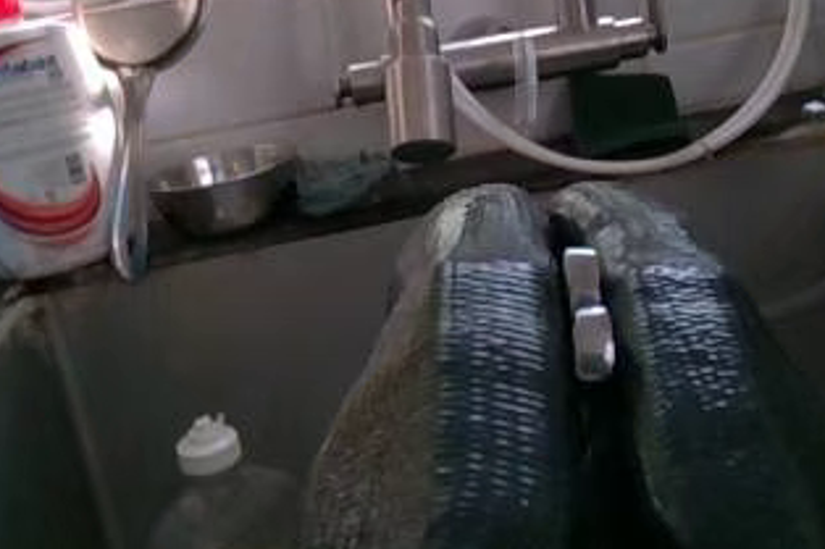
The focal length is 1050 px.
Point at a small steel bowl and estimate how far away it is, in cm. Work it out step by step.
Pixel: (216, 193)
Edge pixels: (156, 205), (293, 178)
Size in pixels = sqrt((293 - 156)^2 + (205 - 178)^2) = 140 px
Physical size ≈ 7.5 cm
Depth = focal length * physical size / size in pixels = 1050 * 7.5 / 140 = 56.2 cm
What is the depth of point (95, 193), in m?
0.557
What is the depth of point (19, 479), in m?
0.480
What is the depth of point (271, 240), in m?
0.572
